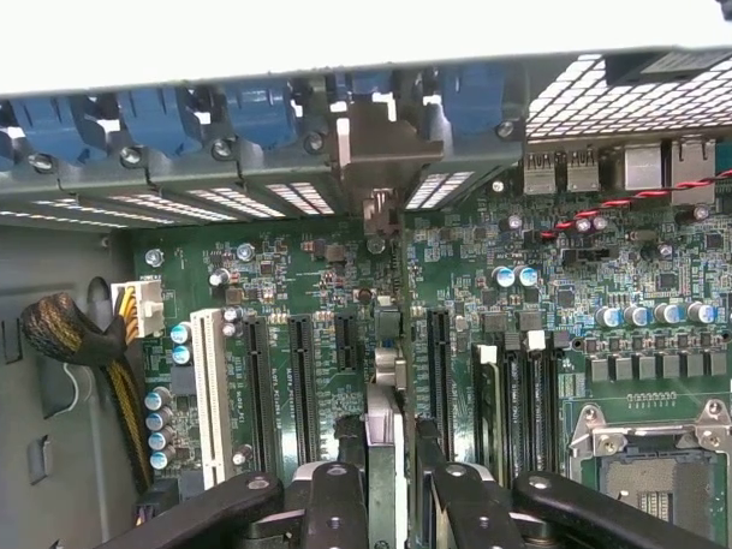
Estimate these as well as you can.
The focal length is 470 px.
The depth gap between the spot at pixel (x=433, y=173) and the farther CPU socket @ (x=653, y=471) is 9 centimeters.
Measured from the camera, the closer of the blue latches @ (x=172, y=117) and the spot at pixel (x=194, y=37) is the spot at pixel (x=194, y=37).
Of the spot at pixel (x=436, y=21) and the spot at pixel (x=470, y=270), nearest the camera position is the spot at pixel (x=436, y=21).
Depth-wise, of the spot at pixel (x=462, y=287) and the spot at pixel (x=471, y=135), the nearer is the spot at pixel (x=471, y=135).
